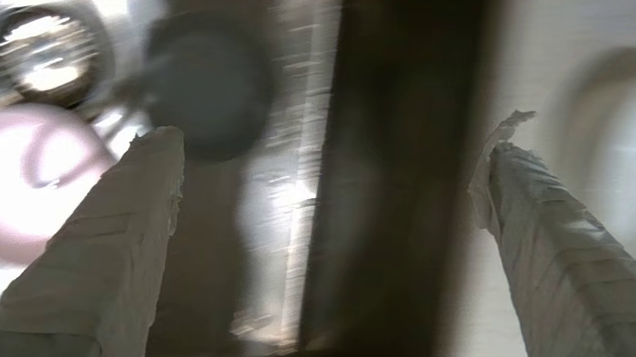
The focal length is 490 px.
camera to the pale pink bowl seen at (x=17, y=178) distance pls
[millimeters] 358 millimeters
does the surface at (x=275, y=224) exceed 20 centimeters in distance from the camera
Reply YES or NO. YES
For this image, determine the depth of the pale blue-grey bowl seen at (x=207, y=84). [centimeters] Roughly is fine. 40 centimeters
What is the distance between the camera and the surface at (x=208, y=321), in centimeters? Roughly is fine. 44 centimeters
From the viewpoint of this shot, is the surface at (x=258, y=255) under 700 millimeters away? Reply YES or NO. YES
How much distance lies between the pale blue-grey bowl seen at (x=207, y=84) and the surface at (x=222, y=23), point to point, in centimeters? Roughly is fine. 5 centimeters
